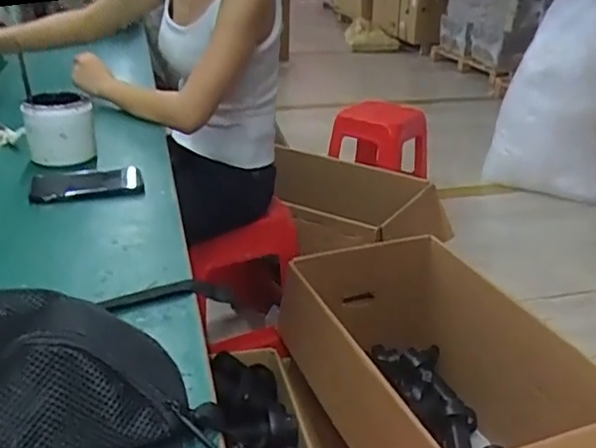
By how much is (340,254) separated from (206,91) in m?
0.526

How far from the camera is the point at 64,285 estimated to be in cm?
61.6

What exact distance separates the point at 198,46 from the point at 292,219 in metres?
0.637

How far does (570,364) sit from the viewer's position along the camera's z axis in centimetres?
113.4

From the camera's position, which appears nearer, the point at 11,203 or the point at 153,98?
the point at 11,203

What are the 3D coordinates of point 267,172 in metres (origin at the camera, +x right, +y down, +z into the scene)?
(-0.069, -0.119, 1.375)

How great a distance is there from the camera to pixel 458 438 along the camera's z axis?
1.407 meters

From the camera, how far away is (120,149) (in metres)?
1.027

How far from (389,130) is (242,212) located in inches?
39.64

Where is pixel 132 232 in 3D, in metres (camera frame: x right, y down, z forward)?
(-0.197, 0.010, 0.709)

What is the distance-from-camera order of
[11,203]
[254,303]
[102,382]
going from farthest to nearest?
1. [254,303]
2. [11,203]
3. [102,382]

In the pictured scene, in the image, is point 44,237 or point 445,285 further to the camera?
point 445,285

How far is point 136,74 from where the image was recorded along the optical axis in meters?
2.570

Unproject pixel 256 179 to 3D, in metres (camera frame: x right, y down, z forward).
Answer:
(-0.095, -0.100, 1.354)

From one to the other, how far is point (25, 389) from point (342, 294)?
1204mm

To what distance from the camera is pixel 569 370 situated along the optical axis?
1.138 metres

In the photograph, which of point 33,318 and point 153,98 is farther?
point 153,98

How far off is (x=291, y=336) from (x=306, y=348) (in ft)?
0.276

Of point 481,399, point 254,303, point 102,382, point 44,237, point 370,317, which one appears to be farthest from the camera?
point 254,303

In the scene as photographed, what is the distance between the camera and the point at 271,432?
1217mm

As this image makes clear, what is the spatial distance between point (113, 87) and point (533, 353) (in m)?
1.024

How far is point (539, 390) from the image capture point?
1188 millimetres

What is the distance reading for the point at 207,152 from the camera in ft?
4.329
